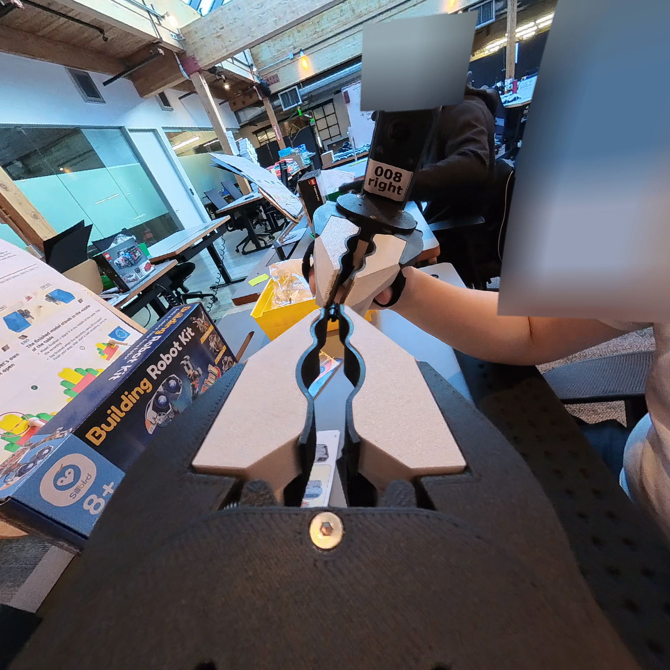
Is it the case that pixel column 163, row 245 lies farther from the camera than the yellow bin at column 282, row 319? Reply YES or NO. YES
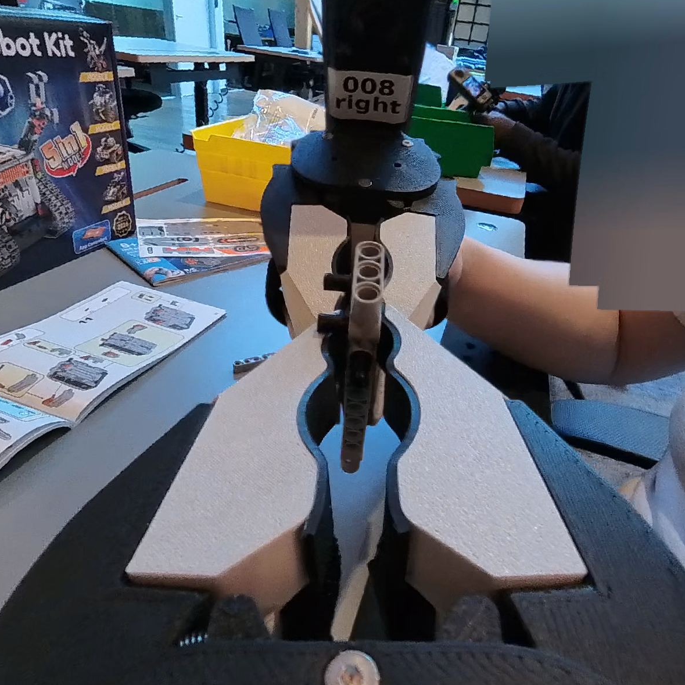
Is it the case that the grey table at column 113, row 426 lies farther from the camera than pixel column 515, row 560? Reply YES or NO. YES
